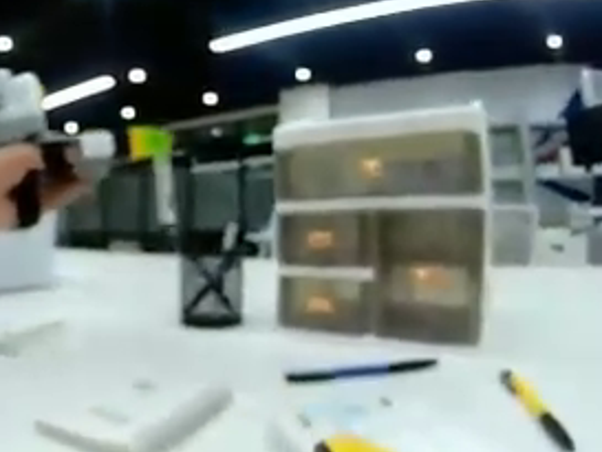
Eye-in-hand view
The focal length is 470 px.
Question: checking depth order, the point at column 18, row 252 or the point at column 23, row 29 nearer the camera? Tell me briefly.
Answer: The point at column 18, row 252 is the nearer one.

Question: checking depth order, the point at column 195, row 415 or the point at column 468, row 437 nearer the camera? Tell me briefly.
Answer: The point at column 468, row 437 is the nearer one.

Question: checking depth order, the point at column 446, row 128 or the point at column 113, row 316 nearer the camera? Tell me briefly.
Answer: The point at column 446, row 128 is the nearer one.

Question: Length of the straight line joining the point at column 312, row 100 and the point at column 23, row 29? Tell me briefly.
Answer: I get 345.1 centimetres.

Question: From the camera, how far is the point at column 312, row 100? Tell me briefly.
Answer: 570.1 centimetres or so.

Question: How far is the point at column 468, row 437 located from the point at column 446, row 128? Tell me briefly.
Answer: About 28.5 centimetres apart.

